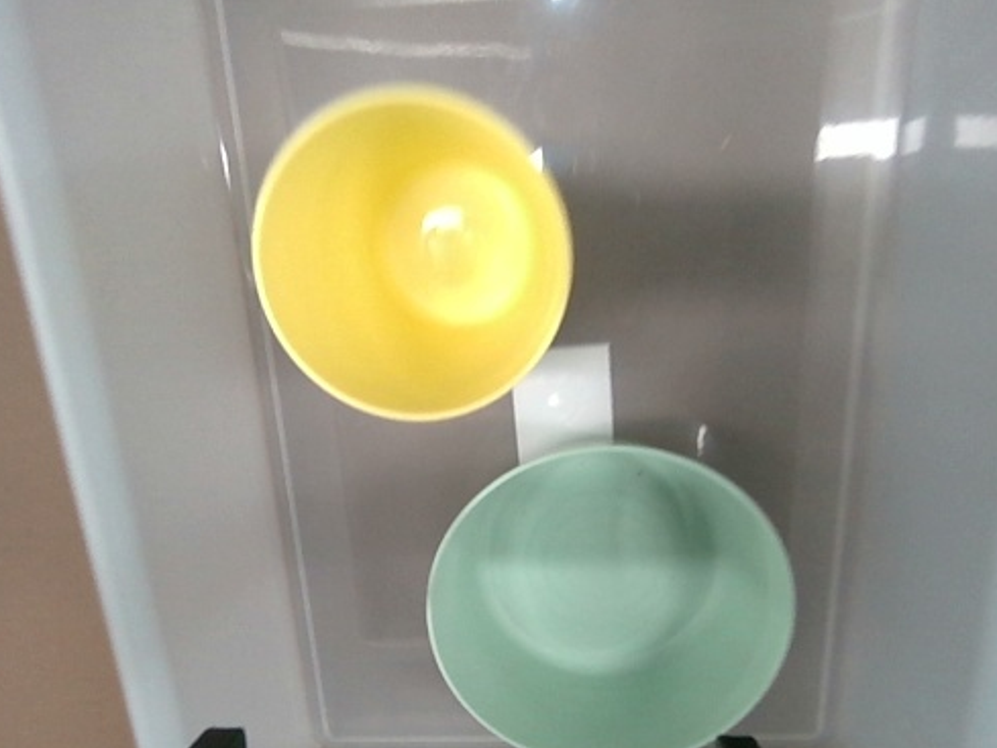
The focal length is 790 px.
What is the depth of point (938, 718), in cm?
24.1
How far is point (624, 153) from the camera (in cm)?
25.8
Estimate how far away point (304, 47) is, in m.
0.251
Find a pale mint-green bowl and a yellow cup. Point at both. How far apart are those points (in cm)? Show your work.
Pale mint-green bowl: pixel (610, 596), depth: about 31.1 cm
Yellow cup: pixel (410, 247), depth: about 26.6 cm
Gap across the image: about 14.3 cm
Depth gap = 31.1 - 26.6 = 4.5 cm
Distance = sqrt(gap across the image^2 + depth gap^2) = sqrt(14.3^2 + 4.5^2) = 15.0 cm
